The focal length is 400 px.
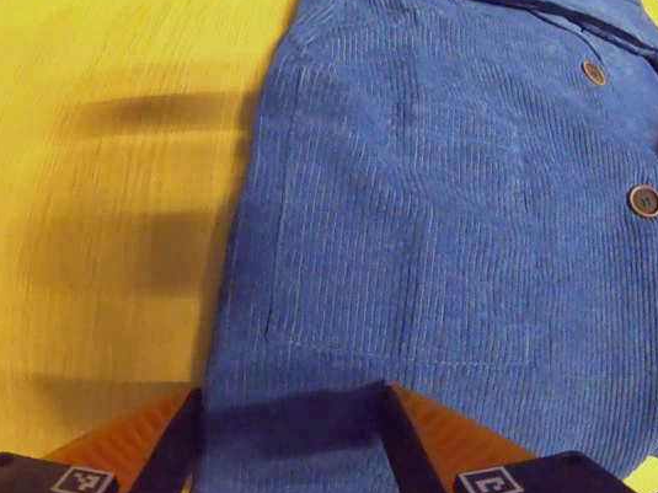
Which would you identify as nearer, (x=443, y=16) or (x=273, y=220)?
(x=273, y=220)

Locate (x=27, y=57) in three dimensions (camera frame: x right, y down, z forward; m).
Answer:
(-0.203, -0.155, 0.183)

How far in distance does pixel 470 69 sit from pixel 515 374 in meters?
0.179

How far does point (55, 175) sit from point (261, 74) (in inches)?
4.76

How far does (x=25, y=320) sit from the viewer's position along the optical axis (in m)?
0.141

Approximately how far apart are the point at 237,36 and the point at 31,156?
0.455 feet

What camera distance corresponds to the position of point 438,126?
0.579 feet

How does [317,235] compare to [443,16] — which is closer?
[317,235]

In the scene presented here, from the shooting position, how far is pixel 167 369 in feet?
0.473

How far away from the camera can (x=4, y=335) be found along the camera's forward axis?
137mm

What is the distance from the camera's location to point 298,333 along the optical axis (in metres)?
0.148

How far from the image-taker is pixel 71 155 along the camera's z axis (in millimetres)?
164

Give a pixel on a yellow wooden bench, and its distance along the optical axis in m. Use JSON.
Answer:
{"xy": [32, 178], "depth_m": 0.159}

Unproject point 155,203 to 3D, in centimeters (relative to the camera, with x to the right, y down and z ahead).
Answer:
(-7.6, -2.2, 16.1)

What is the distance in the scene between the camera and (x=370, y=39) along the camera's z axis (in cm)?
18.8

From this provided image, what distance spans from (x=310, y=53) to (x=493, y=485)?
0.698 ft

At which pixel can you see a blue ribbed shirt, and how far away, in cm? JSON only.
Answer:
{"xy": [474, 215], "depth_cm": 16.8}

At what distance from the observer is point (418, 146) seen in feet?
0.569
